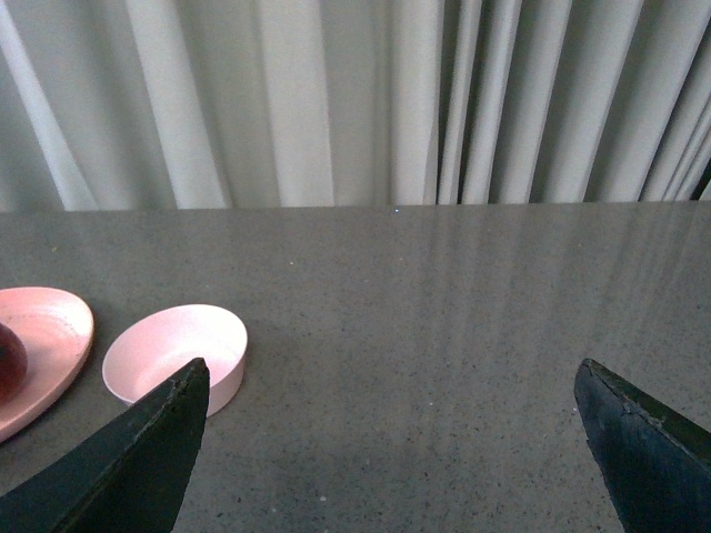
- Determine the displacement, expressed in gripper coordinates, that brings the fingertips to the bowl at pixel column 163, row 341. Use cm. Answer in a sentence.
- Go 19.7 cm to the left, 20.6 cm down and 26.4 cm forward.
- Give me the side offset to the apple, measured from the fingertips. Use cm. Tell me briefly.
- Close to 30.7 cm to the left.
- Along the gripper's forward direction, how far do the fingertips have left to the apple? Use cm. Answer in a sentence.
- That'd be 21.8 cm.
